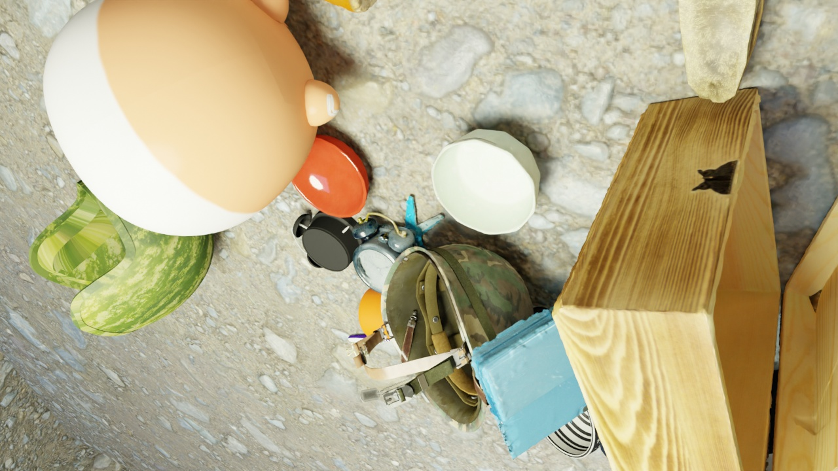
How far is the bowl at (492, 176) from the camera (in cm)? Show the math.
Endpoints: (432, 181), (539, 181)
True size ≈ 11.5 cm
Size in the image = 539 - 432 = 107 px
Focal length ≈ 600 px
Distance = focal length · true size / size in the image = 600 · 11.5 / 107 = 64.5 cm
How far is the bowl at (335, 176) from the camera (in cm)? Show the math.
Endpoints: (301, 167), (366, 202)
True size ≈ 9.5 cm
Size in the image = √((366 - 301)² + (202 - 167)²) = 74 px
Distance = focal length · true size / size in the image = 600 · 9.5 / 74 = 77.0 cm
